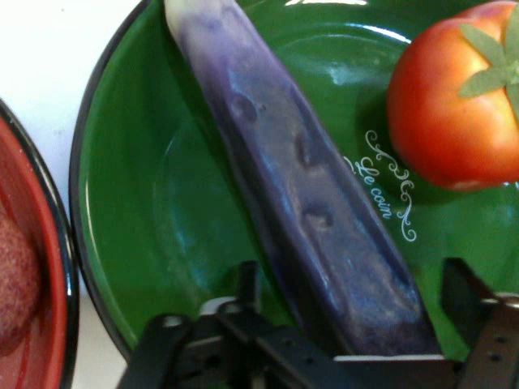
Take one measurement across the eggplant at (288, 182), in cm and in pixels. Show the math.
True size ≈ 4.5 cm
Endpoints: (245, 203), (341, 157)
Size in the image = √((341 − 245)² + (203 − 157)²) = 106 px
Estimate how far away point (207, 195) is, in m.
0.215
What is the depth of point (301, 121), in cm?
18.7
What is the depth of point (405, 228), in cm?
22.2
